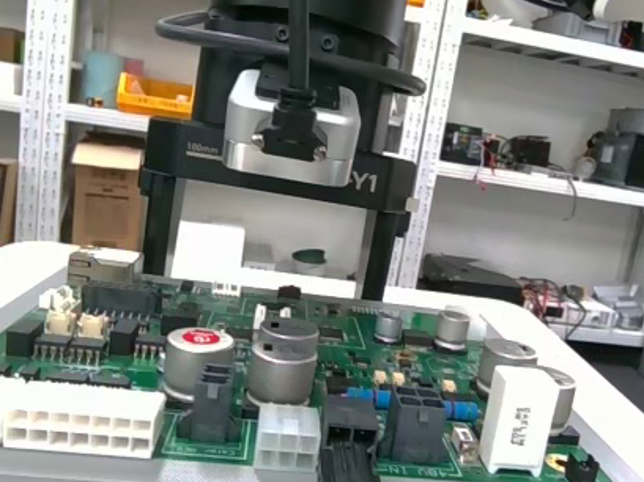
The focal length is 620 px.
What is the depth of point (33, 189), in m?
2.287
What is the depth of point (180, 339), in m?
0.175
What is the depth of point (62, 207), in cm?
236.0
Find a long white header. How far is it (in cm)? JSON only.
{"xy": [77, 418], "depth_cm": 14.0}
